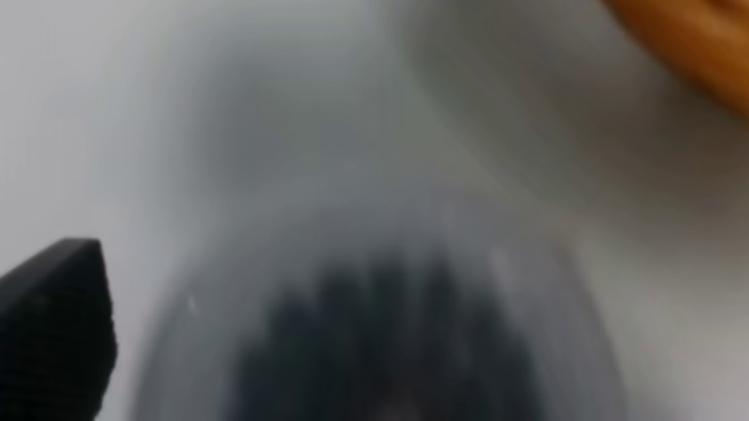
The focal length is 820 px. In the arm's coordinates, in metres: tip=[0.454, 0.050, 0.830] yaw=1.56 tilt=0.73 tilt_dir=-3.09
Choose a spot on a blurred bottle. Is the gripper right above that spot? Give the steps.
Blurred bottle: at (381, 314)
Where the gripper would land: (450, 336)
Gap right in the image: about -0.017 m
Gap up in the image: about 0.006 m
Image right, in the arm's axes = (cos(yaw), sin(yaw)) = (cos(1.56), sin(1.56)) = (0.011, 1.000)
Image up, in the arm's axes = (-sin(yaw), cos(yaw)) = (-1.000, 0.011)
Move = gap right * image right + gap up * image up = -0.017 * (0.011, 1.000) + 0.006 * (-1.000, 0.011) = (-0.006, -0.017) m
Goal = tip + move = (0.454, 0.050) + (-0.006, -0.017) = (0.448, 0.033) m
Length of the move = sqrt((-0.006)^2 + (-0.017)^2) = 0.018 m
Lined up (within 0.02 m)? 0.018 < 0.02, so yes
